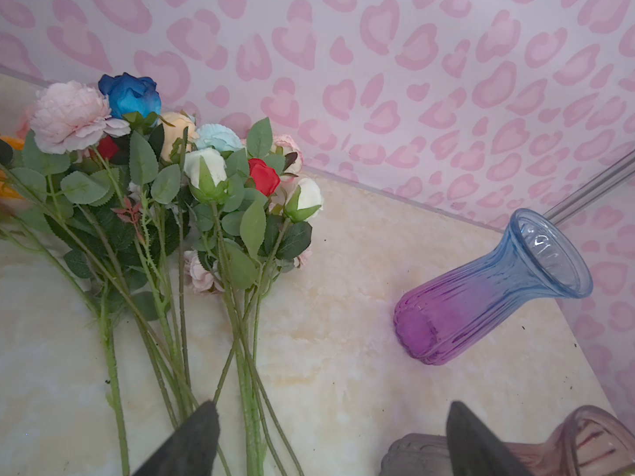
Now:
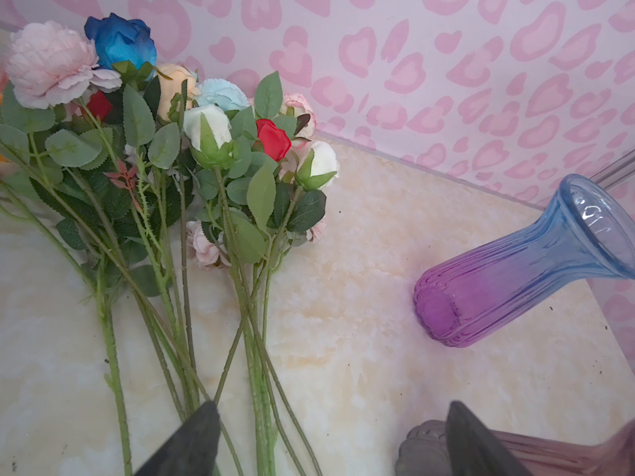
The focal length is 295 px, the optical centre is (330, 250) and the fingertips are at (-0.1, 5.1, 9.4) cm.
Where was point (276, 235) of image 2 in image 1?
[266, 262]
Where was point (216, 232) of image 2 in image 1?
[211, 260]
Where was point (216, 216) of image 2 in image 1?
[212, 246]
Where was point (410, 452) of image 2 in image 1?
[392, 464]
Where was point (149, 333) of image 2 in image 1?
[148, 354]
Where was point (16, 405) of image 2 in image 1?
[21, 424]
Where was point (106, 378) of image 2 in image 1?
[107, 397]
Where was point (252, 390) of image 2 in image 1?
[243, 407]
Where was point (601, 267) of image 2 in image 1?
[546, 288]
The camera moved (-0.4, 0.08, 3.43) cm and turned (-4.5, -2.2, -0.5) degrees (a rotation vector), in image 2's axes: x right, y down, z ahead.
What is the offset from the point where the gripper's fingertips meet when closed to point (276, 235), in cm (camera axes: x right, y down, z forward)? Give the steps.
Match in image 1: (266, 262)
Lens distortion: small
With the camera's turn undone = (266, 262) rotated by (4.5, 2.2, 0.5) degrees = (278, 238)
Shift in y = 238 - 235 = 3 px, too small to triangulate
Depth by eye ≈ 31.8 cm
Right of the camera = (x - centre x) * depth / focal length = (276 - 330) * 31.8 / 295 = -5.8 cm
Down from the camera = (y - centre y) * depth / focal length = (235 - 250) * 31.8 / 295 = -1.6 cm
Offset = (right, down, depth) - fingertips = (-5.8, -1.6, 31.8) - (-0.1, 5.1, 9.4) = (-5.7, -6.7, 22.4) cm
Between the fingers? no
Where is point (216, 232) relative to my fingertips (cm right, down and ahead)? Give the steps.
Match in image 1: (211, 260)
Lens distortion: small
With the camera's turn undone = (211, 260) rotated by (4.5, 2.2, 0.5) degrees = (224, 236)
Shift in x = 224 - 216 = 8 px, too small to triangulate
Depth by eye ≈ 30.4 cm
Right of the camera ≈ -11.7 cm
Down from the camera ≈ -1.7 cm
Offset = (right, down, depth) - fingertips = (-11.7, -1.7, 30.4) - (-0.1, 5.1, 9.4) = (-11.6, -6.8, 21.0) cm
Between the fingers? no
